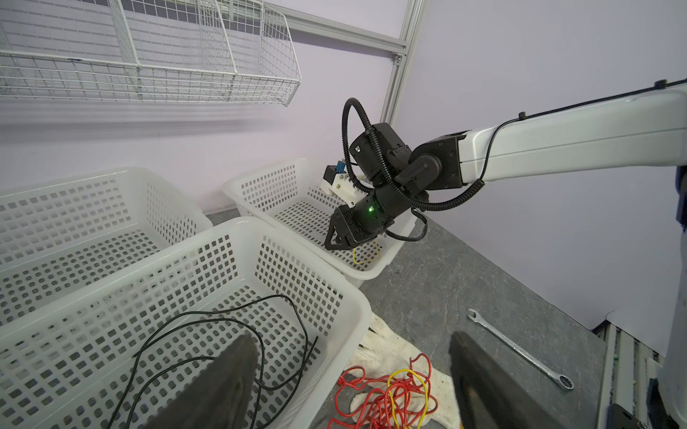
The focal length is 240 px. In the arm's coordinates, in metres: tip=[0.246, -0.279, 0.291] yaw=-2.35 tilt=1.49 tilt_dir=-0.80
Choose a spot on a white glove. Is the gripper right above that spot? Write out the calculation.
White glove: at (385, 353)
Where the gripper would land: below the image
Offset right in the image ≈ 0.113 m
Offset up in the image ≈ 0.158 m
Image right, in the arm's axes = (cos(yaw), sin(yaw)) = (cos(-2.35), sin(-2.35)) = (-0.703, -0.711)
Image up, in the arm's axes = (-sin(yaw), cos(yaw)) = (0.711, -0.703)
Move = offset right × image right + offset up × image up = 0.113 × (-0.703, -0.711) + 0.158 × (0.711, -0.703) = (0.033, -0.191) m
Goal = tip + move = (0.246, -0.279) + (0.033, -0.191) = (0.279, -0.470) m
Distance to move = √(0.033² + (-0.191)²) = 0.194 m
Lined up (within 0.02 m)? 0.194 ≥ 0.02, so no
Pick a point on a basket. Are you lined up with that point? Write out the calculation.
Basket: at (68, 352)
Where the gripper would land: below the image
Offset right in the image ≈ -0.255 m
Offset up in the image ≈ 0.094 m
Image right, in the arm's axes = (cos(yaw), sin(yaw)) = (cos(-2.35), sin(-2.35)) = (-0.703, -0.711)
Image up, in the arm's axes = (-sin(yaw), cos(yaw)) = (0.711, -0.703)
Move = offset right × image right + offset up × image up = -0.255 × (-0.703, -0.711) + 0.094 × (0.711, -0.703) = (0.246, 0.115) m
Goal = tip + move = (0.246, -0.279) + (0.246, 0.115) = (0.492, -0.164) m
Distance to move = √(0.246² + 0.115²) = 0.272 m
Lined up (within 0.02 m)? 0.272 ≥ 0.02, so no
